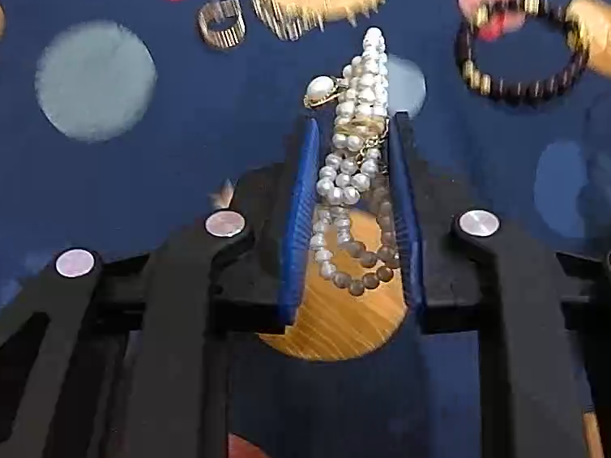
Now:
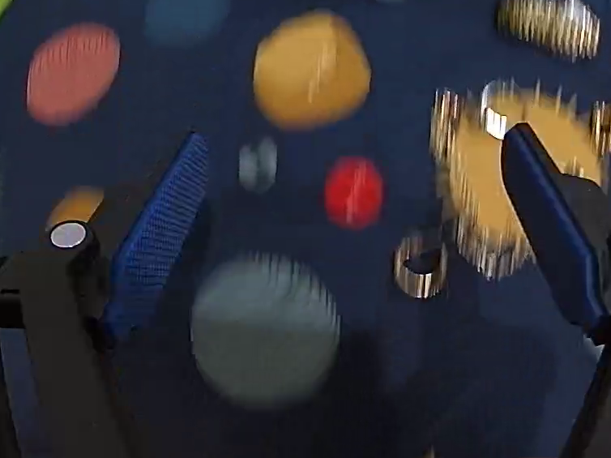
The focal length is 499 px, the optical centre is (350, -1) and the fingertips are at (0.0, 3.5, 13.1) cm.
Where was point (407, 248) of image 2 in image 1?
[212, 12]
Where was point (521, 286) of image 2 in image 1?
[307, 43]
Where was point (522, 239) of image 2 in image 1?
[310, 11]
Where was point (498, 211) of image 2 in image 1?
out of view
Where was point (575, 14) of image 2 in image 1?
out of view
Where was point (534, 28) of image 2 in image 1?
out of view
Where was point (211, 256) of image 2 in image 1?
[58, 23]
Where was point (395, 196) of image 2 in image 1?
out of view
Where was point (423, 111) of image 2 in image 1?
out of view
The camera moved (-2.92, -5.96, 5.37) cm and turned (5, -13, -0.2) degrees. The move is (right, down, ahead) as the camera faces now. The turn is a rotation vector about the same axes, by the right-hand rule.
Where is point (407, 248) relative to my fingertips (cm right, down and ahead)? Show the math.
Same point in image 1: (212, 12)
Lens distortion: too large to triangulate
Depth ≈ 14.9 cm
Right of the camera ≈ 1.9 cm
Down from the camera ≈ 8.2 cm
From the fingertips = (right, down, depth) − fingertips = (1.9, 8.2, 14.9) − (0.0, 3.5, 13.1) = (1.9, 4.7, 1.8) cm
Would closing now pinch that exact spot? no
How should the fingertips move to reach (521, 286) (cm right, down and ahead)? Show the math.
Same point in image 1: (307, 43)
Lens distortion: too large to triangulate
Depth ≈ 13.8 cm
Right of the camera ≈ 5.6 cm
Down from the camera ≈ 9.5 cm
From the fingertips = (right, down, depth) − fingertips = (5.6, 9.5, 13.8) − (0.0, 3.5, 13.1) = (5.6, 6.0, 0.7) cm
Would closing now pinch that exact spot? no
